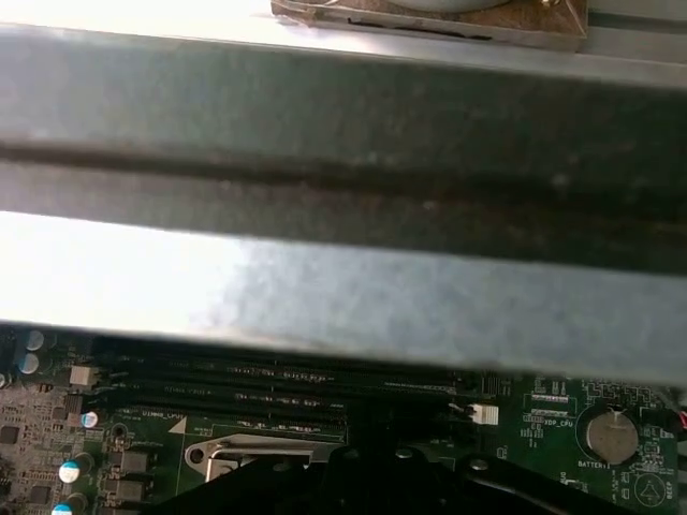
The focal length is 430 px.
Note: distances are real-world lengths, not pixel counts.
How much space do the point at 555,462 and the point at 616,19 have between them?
0.221 metres

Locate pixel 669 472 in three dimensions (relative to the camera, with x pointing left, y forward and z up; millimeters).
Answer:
(-130, 167, -83)

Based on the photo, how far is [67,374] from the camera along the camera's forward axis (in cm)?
16.9

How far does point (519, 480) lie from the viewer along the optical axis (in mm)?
89

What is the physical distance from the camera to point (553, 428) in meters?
0.169

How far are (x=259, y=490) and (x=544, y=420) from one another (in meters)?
0.128

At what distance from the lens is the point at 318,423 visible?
6.55 inches

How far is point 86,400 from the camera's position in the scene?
0.154 m

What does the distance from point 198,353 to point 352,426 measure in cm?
6.8

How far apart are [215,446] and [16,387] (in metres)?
0.083

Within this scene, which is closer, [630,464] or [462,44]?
[630,464]

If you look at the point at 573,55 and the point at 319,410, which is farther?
the point at 573,55

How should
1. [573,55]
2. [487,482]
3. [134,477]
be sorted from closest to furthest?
[487,482]
[134,477]
[573,55]

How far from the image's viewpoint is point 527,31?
21.0cm

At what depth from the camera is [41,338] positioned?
166mm

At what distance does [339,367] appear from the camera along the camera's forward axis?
169 mm

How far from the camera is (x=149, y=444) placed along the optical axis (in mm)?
165

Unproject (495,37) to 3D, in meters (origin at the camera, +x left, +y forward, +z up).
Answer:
(-0.079, 0.215, 0.115)

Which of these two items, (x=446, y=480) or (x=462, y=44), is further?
(x=462, y=44)

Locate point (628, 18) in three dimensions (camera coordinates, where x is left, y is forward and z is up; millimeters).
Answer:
(-150, 220, 127)

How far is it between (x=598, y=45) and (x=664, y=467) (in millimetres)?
200

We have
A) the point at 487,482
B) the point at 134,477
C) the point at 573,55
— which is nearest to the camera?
the point at 487,482

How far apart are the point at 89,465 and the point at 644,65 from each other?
315 millimetres
